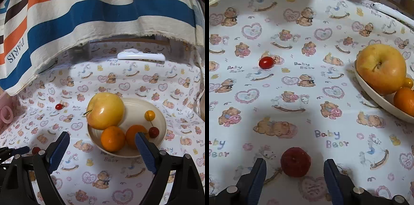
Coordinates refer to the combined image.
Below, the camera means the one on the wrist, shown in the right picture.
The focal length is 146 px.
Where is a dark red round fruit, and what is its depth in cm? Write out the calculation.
Pixel: (295, 161)
Endpoints: (284, 151), (306, 173)
Size in pixels = √((306 − 284)² + (173 − 151)²) = 31 px
True size ≈ 2.7 cm
Depth = focal length × true size / size in pixels = 146 × 2.7 / 31 = 12.7 cm
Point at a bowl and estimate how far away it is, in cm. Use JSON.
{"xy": [370, 89], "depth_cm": 18.8}
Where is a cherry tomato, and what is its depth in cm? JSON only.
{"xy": [266, 62], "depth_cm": 24.0}
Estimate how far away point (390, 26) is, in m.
0.209
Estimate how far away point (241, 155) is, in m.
0.141
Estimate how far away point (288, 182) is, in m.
0.128
